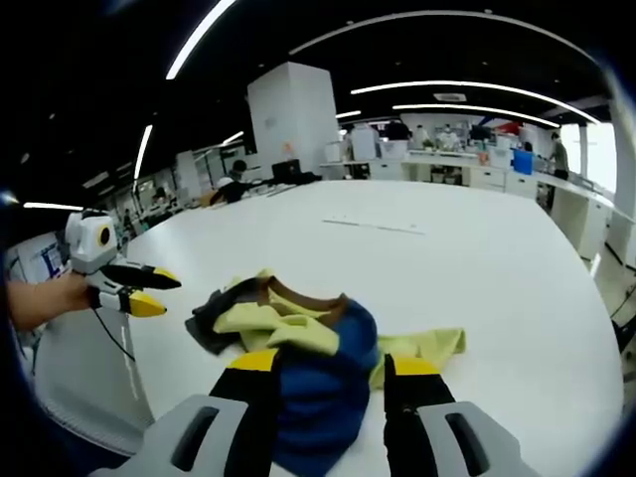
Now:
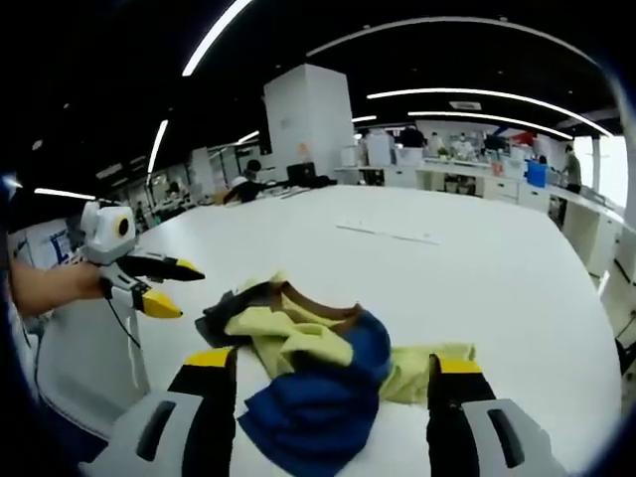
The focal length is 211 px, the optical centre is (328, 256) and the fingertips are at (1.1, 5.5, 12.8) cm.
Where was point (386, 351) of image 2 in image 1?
[372, 338]
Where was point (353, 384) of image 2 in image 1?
[341, 373]
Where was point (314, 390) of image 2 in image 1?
[303, 381]
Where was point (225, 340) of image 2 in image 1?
[215, 339]
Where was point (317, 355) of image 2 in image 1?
[303, 345]
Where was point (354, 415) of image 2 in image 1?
[344, 406]
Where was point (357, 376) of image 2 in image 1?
[344, 364]
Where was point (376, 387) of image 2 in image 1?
[365, 375]
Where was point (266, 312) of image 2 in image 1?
[253, 307]
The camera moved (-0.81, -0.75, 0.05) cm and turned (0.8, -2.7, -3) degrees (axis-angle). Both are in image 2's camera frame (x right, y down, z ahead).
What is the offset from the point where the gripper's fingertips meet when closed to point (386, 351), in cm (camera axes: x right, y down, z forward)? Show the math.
In image 1: (372, 338)
Lens distortion: small
Without the rotation = (372, 338) rotated by (-0.8, 2.7, 3) degrees = (378, 345)
Shift in x = 378 - 386 = -8 px, too small to triangulate
Estimated depth ≈ 18.3 cm
Right of the camera ≈ 5.5 cm
Down from the camera ≈ 9.0 cm
Offset = (right, down, depth) - fingertips = (5.5, 9.0, 18.3) - (1.1, 5.5, 12.8) = (4.4, 3.5, 5.5) cm
Is that point where the fingertips would close? no
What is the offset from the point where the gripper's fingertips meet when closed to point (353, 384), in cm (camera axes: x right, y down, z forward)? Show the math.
In image 1: (341, 373)
Lens distortion: too large to triangulate
Estimated depth ≈ 15.8 cm
Right of the camera ≈ 2.1 cm
Down from the camera ≈ 11.0 cm
Offset = (right, down, depth) - fingertips = (2.1, 11.0, 15.8) - (1.1, 5.5, 12.8) = (1.0, 5.5, 3.0) cm
Is that point where the fingertips would close? no
